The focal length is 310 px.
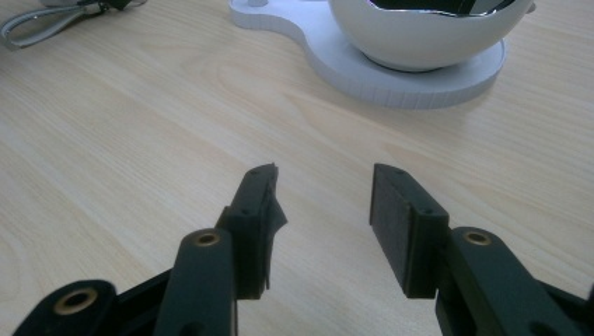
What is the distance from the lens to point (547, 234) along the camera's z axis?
161mm

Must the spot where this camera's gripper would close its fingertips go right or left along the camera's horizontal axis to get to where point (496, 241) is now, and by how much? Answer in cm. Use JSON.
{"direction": "right", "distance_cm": 3.6}

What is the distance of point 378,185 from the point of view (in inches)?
4.01

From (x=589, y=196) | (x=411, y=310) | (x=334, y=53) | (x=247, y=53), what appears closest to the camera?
(x=411, y=310)

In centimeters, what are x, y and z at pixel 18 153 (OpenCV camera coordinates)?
(-18.8, -1.0, 20.5)

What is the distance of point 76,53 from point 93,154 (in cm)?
13.8

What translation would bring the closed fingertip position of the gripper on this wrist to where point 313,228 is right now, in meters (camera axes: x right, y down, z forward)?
(0.000, 0.027, 0.054)

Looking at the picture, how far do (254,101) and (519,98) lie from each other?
20.0cm

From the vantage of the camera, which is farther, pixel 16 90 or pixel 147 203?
pixel 16 90

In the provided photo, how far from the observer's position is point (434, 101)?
0.218 m

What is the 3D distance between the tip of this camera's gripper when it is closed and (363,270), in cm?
6.5

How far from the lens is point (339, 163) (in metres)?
0.194

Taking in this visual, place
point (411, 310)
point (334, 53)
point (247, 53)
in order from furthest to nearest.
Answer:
1. point (247, 53)
2. point (334, 53)
3. point (411, 310)

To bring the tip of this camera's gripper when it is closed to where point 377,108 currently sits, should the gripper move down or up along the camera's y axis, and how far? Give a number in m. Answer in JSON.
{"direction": "up", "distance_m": 0.050}

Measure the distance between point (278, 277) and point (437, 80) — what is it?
177 millimetres

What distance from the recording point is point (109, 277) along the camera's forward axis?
15.3 cm

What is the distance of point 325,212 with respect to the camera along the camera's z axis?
0.173m

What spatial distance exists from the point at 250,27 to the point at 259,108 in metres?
0.116

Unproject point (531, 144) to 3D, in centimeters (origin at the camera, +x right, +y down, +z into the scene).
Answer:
(15.5, -1.5, 19.9)

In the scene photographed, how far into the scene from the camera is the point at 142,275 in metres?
0.153

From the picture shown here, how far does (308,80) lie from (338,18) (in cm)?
5.2

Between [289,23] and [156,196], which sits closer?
[156,196]

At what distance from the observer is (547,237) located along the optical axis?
16.0cm

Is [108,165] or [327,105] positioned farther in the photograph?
[327,105]

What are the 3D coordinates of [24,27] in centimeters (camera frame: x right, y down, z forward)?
(-27.2, -14.1, 30.4)

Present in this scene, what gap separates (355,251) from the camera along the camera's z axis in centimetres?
15.8

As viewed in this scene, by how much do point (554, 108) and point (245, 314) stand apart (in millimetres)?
252
